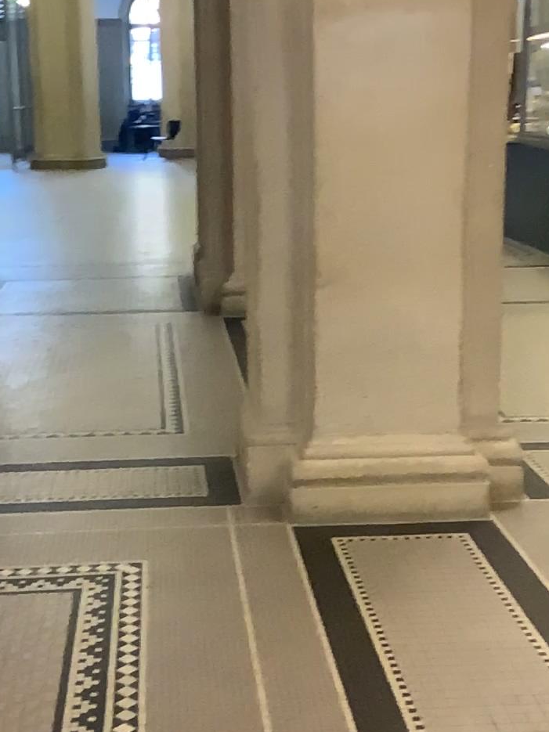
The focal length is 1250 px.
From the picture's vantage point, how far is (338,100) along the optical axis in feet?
13.7

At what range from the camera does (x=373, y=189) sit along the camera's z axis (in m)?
4.25

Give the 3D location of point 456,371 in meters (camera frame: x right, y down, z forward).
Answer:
(0.65, 0.02, 4.47)

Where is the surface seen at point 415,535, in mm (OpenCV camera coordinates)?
(474, 571, 4246)

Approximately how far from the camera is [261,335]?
4.68 meters

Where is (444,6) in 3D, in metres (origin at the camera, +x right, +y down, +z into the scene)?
(0.56, -1.19, 4.12)

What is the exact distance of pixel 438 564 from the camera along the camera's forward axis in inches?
157

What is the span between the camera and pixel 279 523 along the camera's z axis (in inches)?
171

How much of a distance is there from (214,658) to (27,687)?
498 millimetres

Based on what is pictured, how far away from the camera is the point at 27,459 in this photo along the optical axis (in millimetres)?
4874

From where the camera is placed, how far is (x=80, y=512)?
14.6 ft

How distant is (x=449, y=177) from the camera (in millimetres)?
4252

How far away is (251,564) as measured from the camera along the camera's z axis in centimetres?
398
